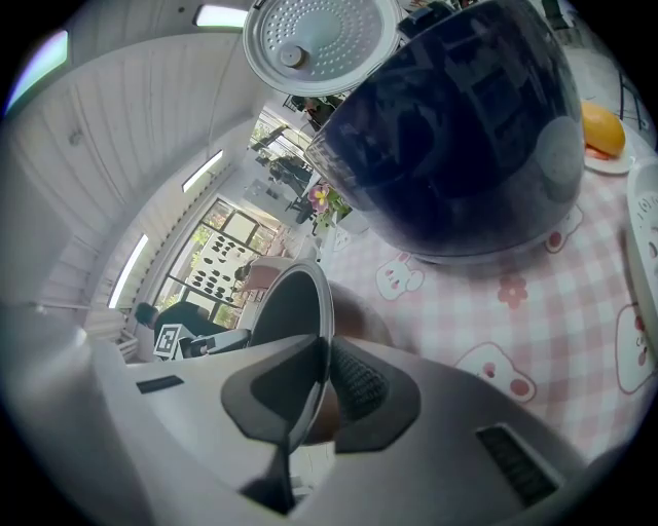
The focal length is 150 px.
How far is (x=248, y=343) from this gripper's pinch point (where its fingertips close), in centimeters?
19.2

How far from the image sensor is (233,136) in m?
2.419

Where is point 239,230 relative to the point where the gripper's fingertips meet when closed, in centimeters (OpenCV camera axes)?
(-255.6, -95.6, 386.4)

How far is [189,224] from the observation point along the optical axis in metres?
3.064

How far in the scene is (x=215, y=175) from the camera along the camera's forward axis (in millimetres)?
3199

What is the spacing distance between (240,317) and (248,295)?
2.109ft

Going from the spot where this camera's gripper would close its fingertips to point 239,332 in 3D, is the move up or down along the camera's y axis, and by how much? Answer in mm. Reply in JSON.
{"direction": "down", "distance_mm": 67}

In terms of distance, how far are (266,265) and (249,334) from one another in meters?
1.569

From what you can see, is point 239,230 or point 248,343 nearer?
point 248,343

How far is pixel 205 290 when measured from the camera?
3.246m

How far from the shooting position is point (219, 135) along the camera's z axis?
6.470 ft

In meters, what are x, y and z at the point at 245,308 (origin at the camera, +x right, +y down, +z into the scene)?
(-2.130, 1.170, 3.540)

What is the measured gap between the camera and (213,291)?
3366 mm

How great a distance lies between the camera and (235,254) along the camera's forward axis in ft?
12.589

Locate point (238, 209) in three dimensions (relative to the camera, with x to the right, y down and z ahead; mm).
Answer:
(-2631, -1538, 3939)

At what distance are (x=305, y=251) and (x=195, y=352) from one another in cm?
130.0

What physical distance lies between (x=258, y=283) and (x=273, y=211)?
2.736m

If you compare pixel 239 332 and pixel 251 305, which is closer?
pixel 239 332

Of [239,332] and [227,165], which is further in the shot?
[227,165]

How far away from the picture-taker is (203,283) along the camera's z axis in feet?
10.632

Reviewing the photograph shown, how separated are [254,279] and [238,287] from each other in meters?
2.534

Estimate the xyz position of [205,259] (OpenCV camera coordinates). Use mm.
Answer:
(-3195, -79, 3345)

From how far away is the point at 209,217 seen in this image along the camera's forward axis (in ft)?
11.465

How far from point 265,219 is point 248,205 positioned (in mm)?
634
